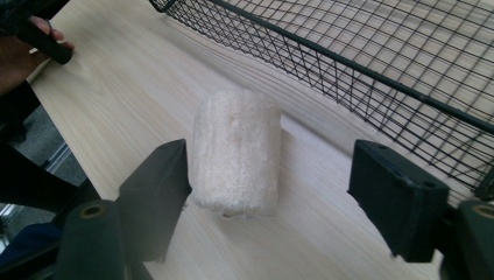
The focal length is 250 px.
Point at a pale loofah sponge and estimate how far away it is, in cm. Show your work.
Position in the image: (237, 128)
Edges: (193, 150), (279, 156)
Size in pixels = sqrt((279 - 193)**2 + (156 - 150)**2) = 86 px
Physical size ~ 5.9 cm
Depth = focal length * physical size / size in pixels = 250 * 5.9 / 86 = 17.2 cm
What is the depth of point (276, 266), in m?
0.182
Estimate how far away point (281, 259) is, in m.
0.182
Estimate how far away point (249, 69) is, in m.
0.251
